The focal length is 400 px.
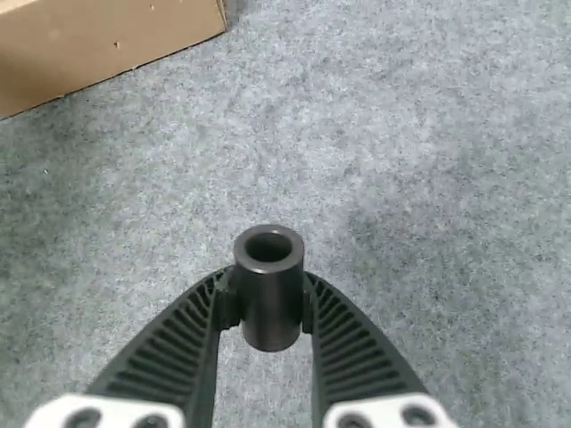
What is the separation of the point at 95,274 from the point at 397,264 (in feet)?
0.55

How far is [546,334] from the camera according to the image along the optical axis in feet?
0.65

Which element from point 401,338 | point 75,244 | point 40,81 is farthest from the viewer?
point 40,81

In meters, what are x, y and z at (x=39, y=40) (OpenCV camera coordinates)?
(-0.147, -0.101, 0.233)

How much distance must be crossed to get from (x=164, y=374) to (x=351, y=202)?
6.26 inches

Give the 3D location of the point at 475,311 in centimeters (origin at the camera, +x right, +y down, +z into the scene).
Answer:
(9.2, 4.9, 20.3)

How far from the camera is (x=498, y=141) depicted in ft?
0.76

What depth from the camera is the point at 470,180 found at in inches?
8.90

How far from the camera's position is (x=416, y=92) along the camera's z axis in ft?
0.81

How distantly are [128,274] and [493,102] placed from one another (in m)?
0.23

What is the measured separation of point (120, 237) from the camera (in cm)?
23.2

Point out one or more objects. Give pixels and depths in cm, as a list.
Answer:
- black sleeve (267,267): 10.9 cm

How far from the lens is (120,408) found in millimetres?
73

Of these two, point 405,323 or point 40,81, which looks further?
point 40,81

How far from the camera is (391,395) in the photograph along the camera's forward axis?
0.268 ft

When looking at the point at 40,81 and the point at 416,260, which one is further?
the point at 40,81

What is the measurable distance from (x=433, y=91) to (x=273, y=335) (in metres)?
0.19

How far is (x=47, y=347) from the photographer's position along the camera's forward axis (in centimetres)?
21.5
